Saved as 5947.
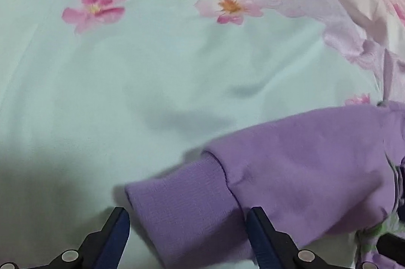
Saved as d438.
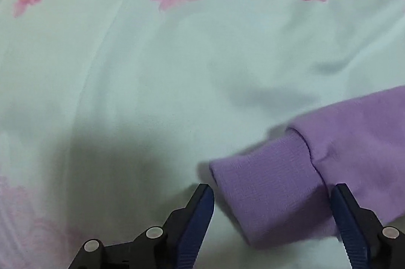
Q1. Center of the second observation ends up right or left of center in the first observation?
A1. left

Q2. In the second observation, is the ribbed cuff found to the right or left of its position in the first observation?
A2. right

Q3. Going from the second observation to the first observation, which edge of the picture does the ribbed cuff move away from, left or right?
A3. right

